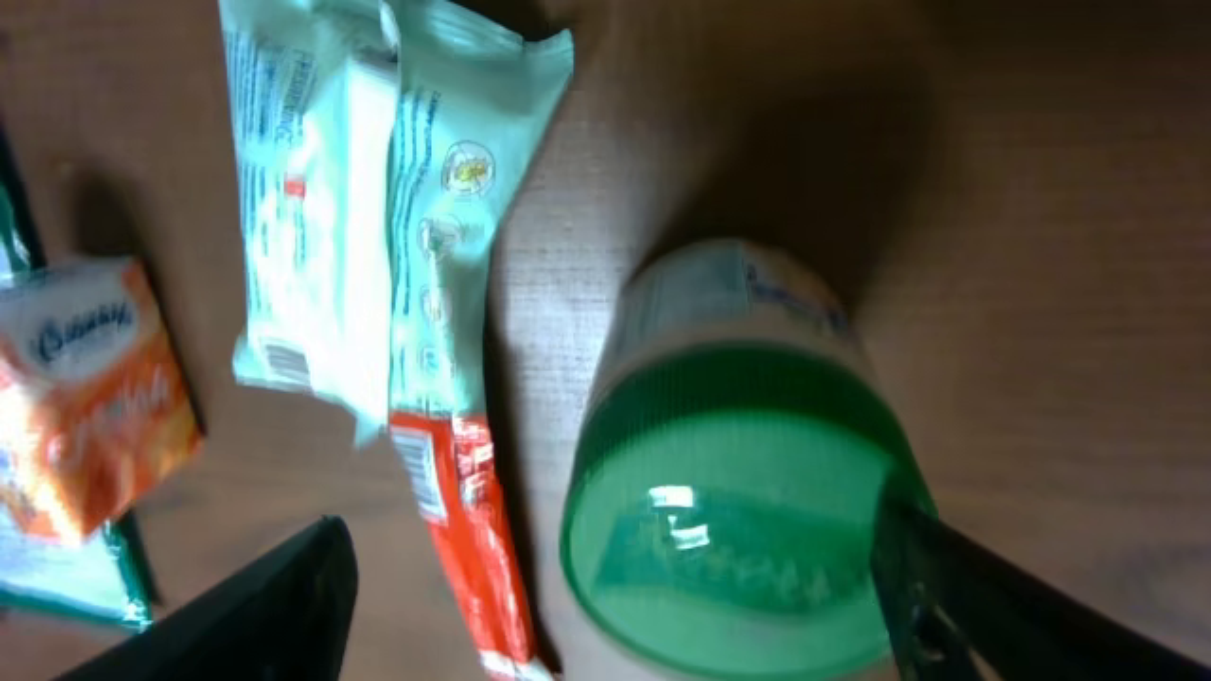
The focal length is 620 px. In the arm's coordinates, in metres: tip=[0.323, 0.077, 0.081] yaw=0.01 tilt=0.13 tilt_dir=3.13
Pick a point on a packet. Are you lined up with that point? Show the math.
Packet: pixel (309, 55)
Spot straight below the gripper: (605, 528)
Gap right in the picture: about -0.072 m
Gap up in the picture: about 0.072 m
Picture right, in the arm's axes = (cos(yaw), sin(yaw)) = (cos(0.01), sin(0.01)) = (1.000, 0.010)
Picture up, in the arm's axes = (-sin(yaw), cos(yaw)) = (-0.010, 1.000)
Move = gap right * picture right + gap up * picture up = -0.072 * (1.000, 0.010) + 0.072 * (-0.010, 1.000) = (-0.073, 0.071) m
Target = tip + move = (0.323, 0.077) + (-0.073, 0.071) = (0.250, 0.148) m
Length of the move = sqrt((-0.073)^2 + 0.071^2) = 0.102 m
Lined up (within 0.02 m)? 0.102 >= 0.02, so no
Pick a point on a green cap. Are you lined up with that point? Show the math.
Green cap: pixel (742, 453)
Spot straight below the gripper: (605, 528)
Gap right in the picture: about 0.021 m
Gap up in the picture: about 0.015 m
Picture right, in the arm's axes = (cos(yaw), sin(yaw)) = (cos(0.01), sin(0.01)) = (1.000, 0.010)
Picture up, in the arm's axes = (-sin(yaw), cos(yaw)) = (-0.010, 1.000)
Move = gap right * picture right + gap up * picture up = 0.021 * (1.000, 0.010) + 0.015 * (-0.010, 1.000) = (0.021, 0.015) m
Target = tip + move = (0.323, 0.077) + (0.021, 0.015) = (0.344, 0.092) m
Length of the move = sqrt(0.021^2 + 0.015^2) = 0.026 m
Lined up (within 0.02 m)? 0.026 >= 0.02, so no
